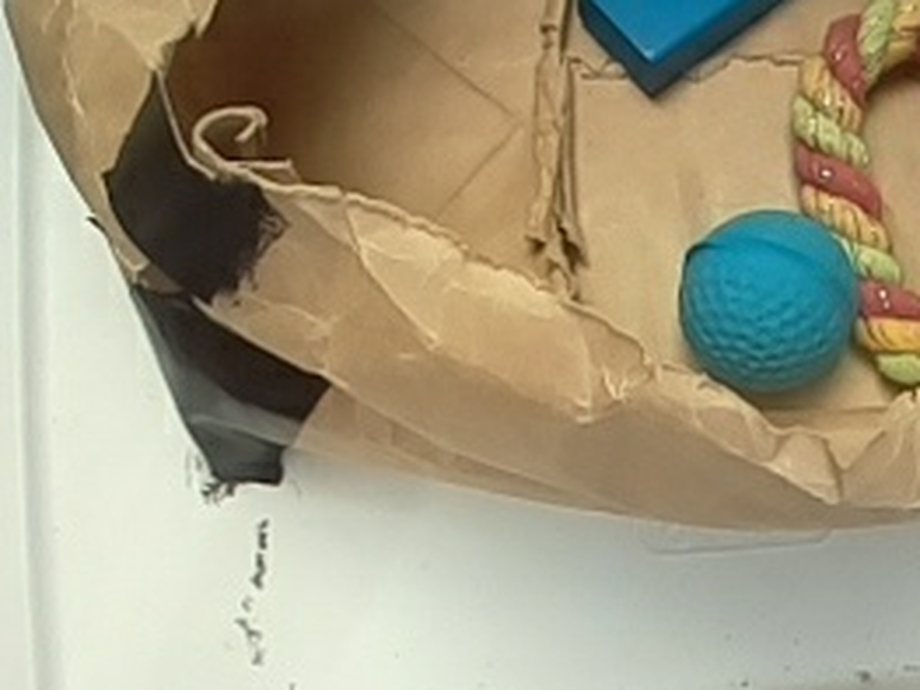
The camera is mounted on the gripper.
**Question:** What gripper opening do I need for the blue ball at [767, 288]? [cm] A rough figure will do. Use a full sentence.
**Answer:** To grasp the blue ball at [767, 288], the gripper must open about 4 cm.

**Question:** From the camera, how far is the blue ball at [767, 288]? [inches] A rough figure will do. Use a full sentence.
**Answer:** The distance between the lens and the blue ball at [767, 288] is 10 in.

